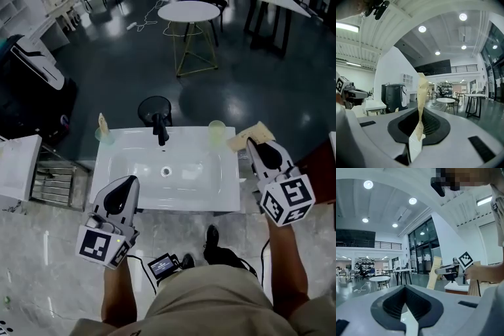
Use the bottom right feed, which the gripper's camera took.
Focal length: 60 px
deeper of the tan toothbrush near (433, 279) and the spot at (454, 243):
The spot at (454, 243).
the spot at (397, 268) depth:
454 centimeters.
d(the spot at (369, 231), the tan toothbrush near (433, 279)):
756 centimeters.
